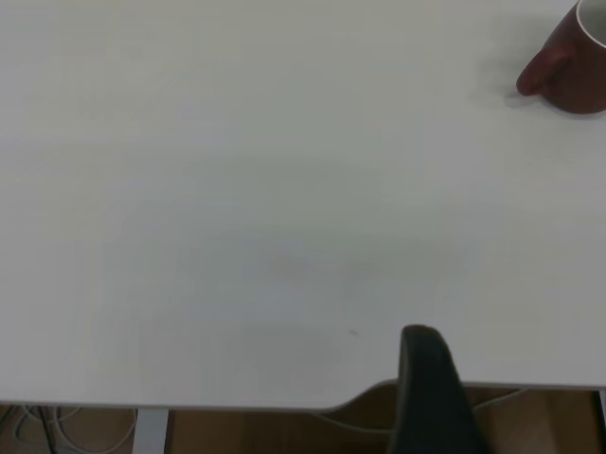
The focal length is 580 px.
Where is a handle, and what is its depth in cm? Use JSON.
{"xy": [552, 59], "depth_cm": 54.0}
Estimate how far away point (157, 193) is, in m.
0.53
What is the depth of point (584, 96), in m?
0.57
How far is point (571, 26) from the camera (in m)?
0.54
